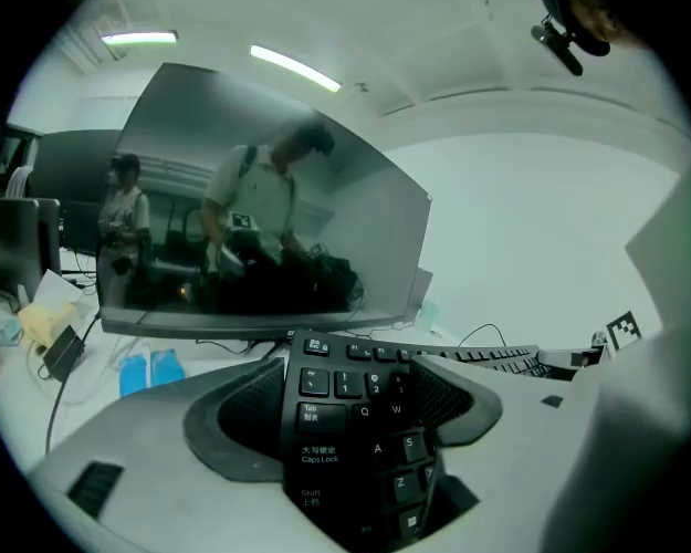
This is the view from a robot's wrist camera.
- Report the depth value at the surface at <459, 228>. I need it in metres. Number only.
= 1.266
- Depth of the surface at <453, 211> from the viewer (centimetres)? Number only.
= 131.5
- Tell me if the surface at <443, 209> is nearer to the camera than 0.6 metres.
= No
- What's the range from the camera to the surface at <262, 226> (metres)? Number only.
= 0.201
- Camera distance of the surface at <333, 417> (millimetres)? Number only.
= 75
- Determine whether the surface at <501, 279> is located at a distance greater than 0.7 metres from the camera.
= Yes
